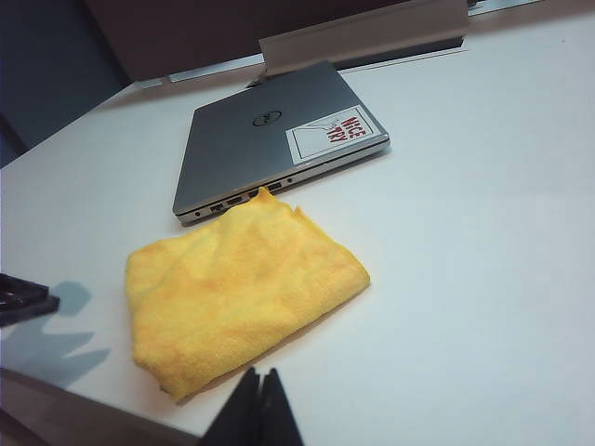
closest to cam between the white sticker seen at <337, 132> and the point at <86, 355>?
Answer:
That would be the point at <86, 355>.
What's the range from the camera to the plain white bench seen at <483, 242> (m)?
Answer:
Looks like 0.285 m.
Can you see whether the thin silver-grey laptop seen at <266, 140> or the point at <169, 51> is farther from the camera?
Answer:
The point at <169, 51> is the farther one.
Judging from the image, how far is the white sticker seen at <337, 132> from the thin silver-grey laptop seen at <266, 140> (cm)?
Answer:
I get 9.0 cm.
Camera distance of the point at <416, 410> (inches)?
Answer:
Estimated at 8.3 in.
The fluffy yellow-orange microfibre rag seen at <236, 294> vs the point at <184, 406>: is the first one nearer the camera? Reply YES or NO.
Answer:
NO
